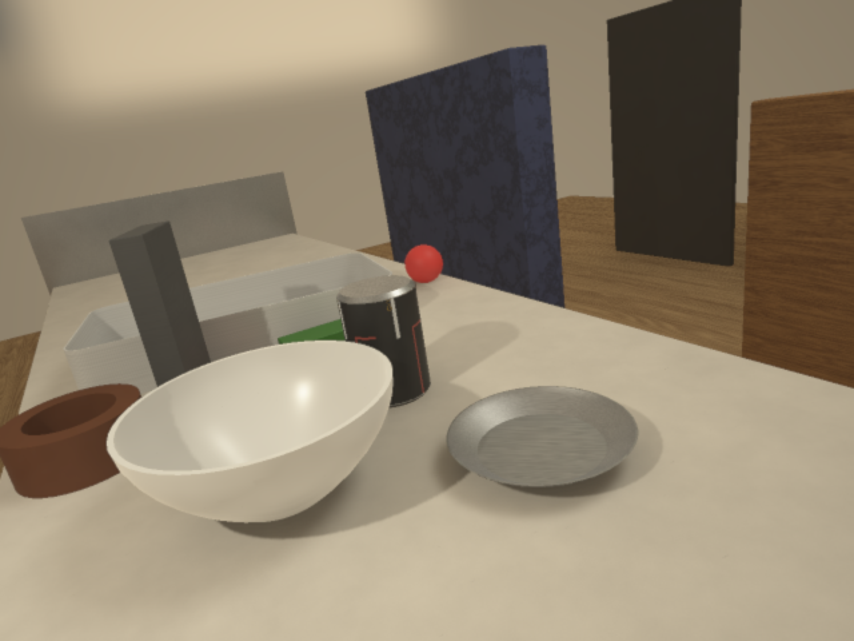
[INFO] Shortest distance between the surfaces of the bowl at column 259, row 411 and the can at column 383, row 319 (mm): 24 mm
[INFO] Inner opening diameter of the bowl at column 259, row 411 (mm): 190 mm
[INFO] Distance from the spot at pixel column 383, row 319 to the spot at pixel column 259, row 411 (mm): 133 mm
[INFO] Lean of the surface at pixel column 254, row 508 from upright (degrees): 37 deg
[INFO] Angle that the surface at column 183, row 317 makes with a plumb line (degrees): 0 deg
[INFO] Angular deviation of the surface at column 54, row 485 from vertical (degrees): 0 deg
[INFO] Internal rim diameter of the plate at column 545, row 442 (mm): 136 mm
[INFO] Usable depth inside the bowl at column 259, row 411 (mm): 78 mm
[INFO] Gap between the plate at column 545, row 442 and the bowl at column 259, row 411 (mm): 51 mm
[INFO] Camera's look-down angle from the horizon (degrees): 19 deg
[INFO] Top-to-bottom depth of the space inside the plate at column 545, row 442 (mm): 15 mm
